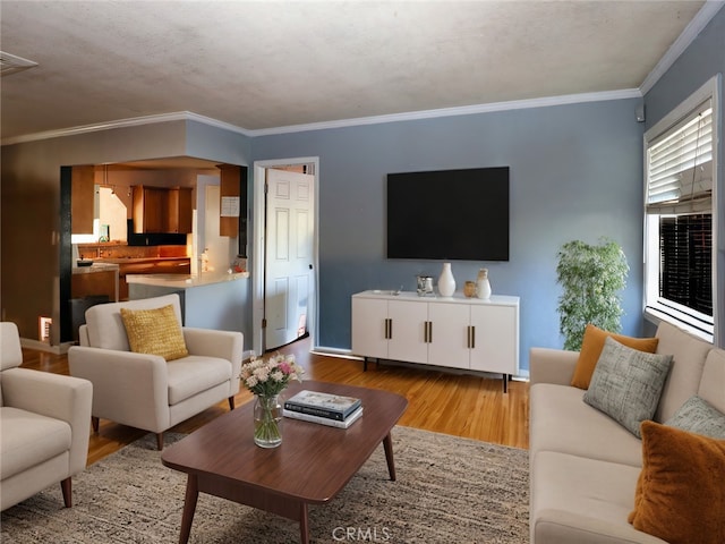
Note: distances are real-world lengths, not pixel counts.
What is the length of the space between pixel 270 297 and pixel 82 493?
320 centimetres

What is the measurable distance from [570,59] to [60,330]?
5943 mm

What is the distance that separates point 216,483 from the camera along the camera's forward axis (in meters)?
1.75

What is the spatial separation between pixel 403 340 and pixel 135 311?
2.30 m

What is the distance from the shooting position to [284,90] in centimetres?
378

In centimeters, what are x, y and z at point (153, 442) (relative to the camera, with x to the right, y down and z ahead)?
(-134, 109, 288)

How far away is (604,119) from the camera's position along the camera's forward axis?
12.8ft

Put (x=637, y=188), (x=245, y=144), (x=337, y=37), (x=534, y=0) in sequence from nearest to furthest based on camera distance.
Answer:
(x=534, y=0)
(x=337, y=37)
(x=637, y=188)
(x=245, y=144)

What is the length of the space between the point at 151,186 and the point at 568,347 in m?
7.10

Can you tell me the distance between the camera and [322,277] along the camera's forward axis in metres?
5.02

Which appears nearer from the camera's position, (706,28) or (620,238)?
(706,28)

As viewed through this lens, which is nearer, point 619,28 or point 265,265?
point 619,28

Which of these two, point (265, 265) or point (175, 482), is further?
point (265, 265)

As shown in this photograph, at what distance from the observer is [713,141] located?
244cm

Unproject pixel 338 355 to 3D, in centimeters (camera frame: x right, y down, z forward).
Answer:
(-27, 93, 501)

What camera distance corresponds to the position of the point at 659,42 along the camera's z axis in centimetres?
289

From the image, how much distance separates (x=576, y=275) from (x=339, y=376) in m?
2.27

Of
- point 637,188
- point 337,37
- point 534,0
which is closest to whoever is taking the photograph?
point 534,0

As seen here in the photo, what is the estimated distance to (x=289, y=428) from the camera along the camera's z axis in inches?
82.7

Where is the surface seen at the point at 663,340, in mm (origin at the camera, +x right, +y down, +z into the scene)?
(1495, 341, 2242)

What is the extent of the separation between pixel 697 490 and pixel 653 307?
2.87m

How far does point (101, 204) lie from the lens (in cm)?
753

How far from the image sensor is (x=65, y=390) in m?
2.15
